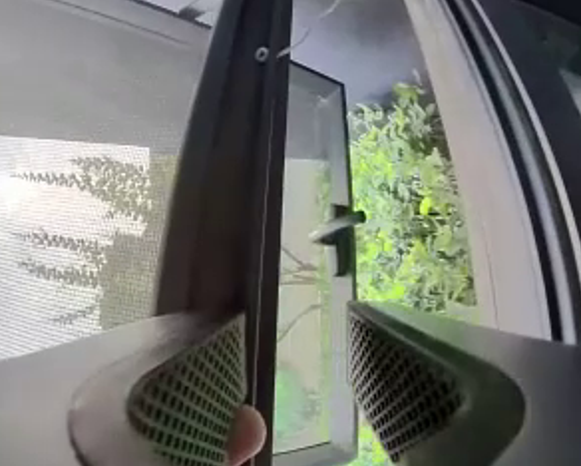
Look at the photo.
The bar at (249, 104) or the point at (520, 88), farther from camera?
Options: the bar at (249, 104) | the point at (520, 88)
the point at (520, 88)

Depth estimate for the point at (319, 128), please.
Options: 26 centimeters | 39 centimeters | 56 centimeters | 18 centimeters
56 centimeters

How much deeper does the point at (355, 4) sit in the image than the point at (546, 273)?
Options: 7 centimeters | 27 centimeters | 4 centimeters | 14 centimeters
27 centimeters

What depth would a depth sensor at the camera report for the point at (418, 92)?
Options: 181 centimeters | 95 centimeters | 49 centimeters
49 centimeters

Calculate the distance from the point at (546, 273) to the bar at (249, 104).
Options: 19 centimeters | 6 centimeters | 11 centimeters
19 centimeters

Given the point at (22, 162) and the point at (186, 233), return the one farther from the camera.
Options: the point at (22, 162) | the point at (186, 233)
the point at (22, 162)

